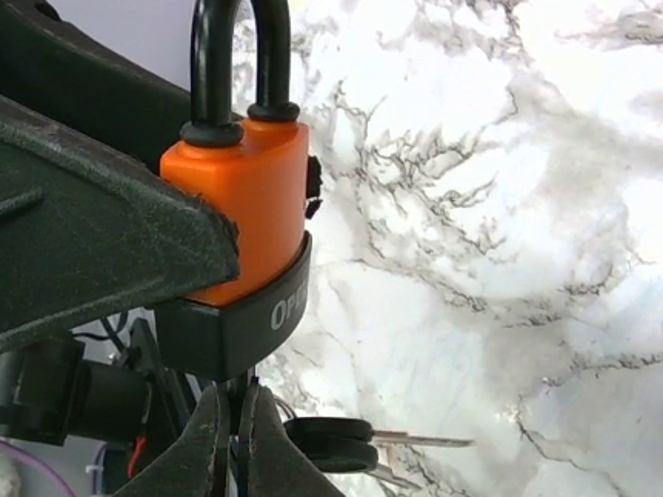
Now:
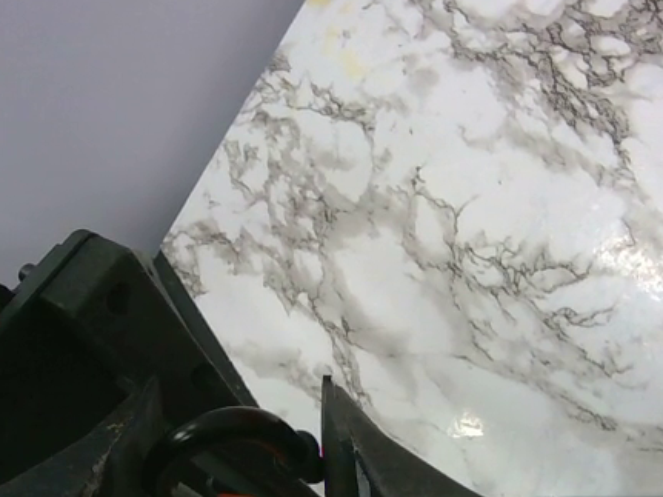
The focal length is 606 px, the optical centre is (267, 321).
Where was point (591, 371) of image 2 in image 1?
[468, 252]
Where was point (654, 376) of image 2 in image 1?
[524, 245]
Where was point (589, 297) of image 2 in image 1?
[472, 175]
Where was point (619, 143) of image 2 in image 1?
[510, 12]
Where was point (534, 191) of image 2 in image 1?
[434, 79]
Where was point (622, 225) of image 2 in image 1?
[507, 94]
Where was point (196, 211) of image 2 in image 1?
hidden
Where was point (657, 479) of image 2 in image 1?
[518, 356]
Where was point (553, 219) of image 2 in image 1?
[447, 103]
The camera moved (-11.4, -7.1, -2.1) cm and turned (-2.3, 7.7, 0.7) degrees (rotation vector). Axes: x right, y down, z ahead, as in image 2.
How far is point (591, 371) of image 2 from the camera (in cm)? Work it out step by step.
Same point in image 1: (468, 252)
Lens distortion: small
With the camera's turn undone = (468, 252) rotated by (2.3, -7.7, -0.7) degrees = (381, 228)
Disparity in x = 381 − 591 = -210 px
Pixels from centre = 381 − 267 = 114 px
Depth = (focal length × move right − pixels from centre × move ahead) ÷ disparity = (606 × (-11.4) − 114 × (-2.1)) ÷ (-210) = (-6908.4 − (-239.4)) ÷ (-210) = -6669 ÷ (-210) = 31.8 cm
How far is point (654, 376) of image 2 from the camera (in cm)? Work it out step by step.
Same point in image 1: (524, 245)
Lens distortion: small
With the camera's turn undone = (524, 245) rotated by (2.3, -7.7, -0.7) degrees = (433, 222)
Disparity in x = 433 − 654 = -221 px
Pixels from centre = 433 − 267 = 166 px
Depth = (focal length × move right − pixels from centre × move ahead) ÷ disparity = (606 × (-11.4) − 166 × (-2.1)) ÷ (-221) = (-6908.4 − (-348.6)) ÷ (-221) = -6559.8 ÷ (-221) = 29.7 cm
